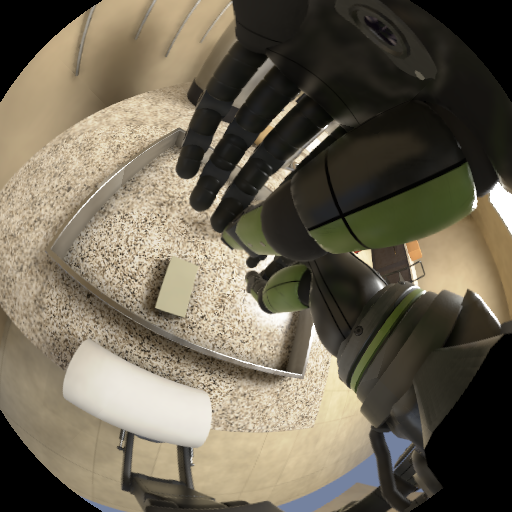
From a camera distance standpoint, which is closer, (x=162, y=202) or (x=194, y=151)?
(x=194, y=151)

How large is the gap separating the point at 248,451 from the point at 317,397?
134.5cm

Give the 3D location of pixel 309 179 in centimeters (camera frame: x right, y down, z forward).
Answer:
(1.1, -1.5, 3.2)

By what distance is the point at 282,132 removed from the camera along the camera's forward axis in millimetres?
70

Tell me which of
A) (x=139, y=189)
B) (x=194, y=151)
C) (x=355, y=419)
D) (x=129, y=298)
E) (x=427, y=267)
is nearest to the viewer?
(x=194, y=151)

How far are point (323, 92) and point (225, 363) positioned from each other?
429 millimetres

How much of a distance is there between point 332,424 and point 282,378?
232.7 centimetres

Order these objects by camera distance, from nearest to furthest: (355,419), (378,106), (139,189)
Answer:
(378,106) < (139,189) < (355,419)

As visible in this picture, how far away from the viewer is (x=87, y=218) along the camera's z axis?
25.1 cm

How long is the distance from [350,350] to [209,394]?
0.376 meters

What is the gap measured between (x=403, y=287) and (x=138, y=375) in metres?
0.311

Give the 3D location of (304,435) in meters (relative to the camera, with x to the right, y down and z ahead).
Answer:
(0.531, 1.964, 1.210)

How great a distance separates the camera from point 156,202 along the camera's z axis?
37.3 cm

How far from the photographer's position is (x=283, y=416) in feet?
1.165

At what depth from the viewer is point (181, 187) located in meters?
0.425

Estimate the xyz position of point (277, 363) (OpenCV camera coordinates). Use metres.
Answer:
(0.056, 0.281, 0.411)

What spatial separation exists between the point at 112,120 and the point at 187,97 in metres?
0.415

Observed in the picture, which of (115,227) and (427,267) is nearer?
(115,227)

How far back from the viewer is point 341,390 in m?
1.721

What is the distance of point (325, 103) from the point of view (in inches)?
1.87

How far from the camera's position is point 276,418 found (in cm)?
34.3

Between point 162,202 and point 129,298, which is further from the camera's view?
point 162,202

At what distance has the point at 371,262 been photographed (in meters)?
3.472
